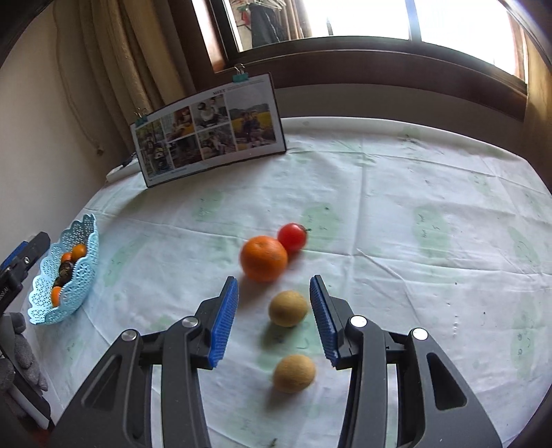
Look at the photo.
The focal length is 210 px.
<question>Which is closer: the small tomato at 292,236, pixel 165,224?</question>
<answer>the small tomato at 292,236</answer>
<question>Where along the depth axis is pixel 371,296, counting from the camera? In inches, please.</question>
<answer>about 5.8 in</answer>
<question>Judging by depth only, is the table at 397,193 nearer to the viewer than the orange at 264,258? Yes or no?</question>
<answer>no</answer>
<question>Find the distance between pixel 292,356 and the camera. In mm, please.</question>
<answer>about 116 mm</answer>
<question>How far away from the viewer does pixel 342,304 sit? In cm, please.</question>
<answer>about 9.0 cm</answer>
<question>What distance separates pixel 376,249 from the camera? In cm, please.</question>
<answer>about 17.5 cm</answer>
